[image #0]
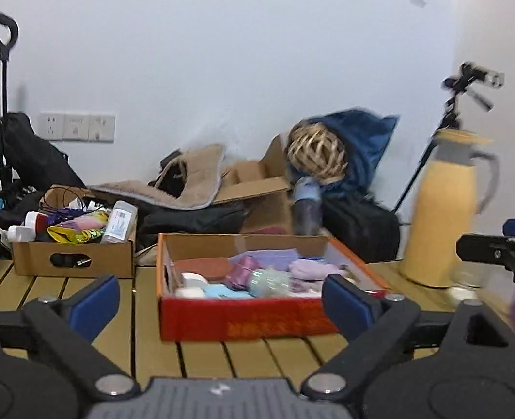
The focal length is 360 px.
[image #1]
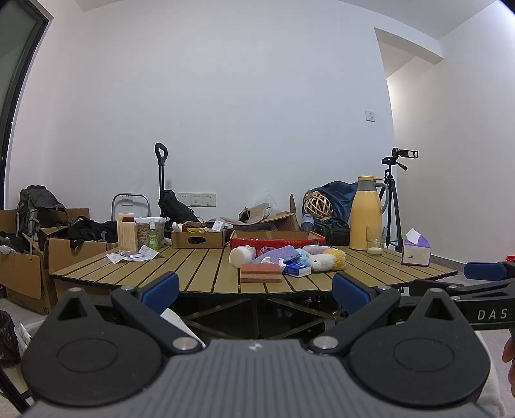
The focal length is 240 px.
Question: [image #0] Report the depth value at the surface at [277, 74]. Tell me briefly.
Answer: The surface at [277, 74] sits 118.2 cm from the camera.

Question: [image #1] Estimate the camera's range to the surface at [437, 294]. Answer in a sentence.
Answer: The estimated depth of the surface at [437, 294] from the camera is 7.5 cm.

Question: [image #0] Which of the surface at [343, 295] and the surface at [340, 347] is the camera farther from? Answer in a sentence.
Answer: Of the surface at [343, 295] and the surface at [340, 347], the more distant from the viewpoint is the surface at [340, 347].

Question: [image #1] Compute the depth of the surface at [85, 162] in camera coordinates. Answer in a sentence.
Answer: In camera coordinates, the surface at [85, 162] has a depth of 145.8 cm.

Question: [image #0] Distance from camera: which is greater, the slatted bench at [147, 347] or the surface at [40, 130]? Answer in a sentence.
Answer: Of the slatted bench at [147, 347] and the surface at [40, 130], the camera is farther from the surface at [40, 130].

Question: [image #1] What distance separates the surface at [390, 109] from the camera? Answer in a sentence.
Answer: The z-distance from the camera to the surface at [390, 109] is 165.7 cm.

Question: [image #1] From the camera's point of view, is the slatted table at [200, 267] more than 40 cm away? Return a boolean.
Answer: True

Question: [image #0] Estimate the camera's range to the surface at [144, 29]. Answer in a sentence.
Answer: Relative to the camera, the surface at [144, 29] sits at a depth of 101.0 cm.

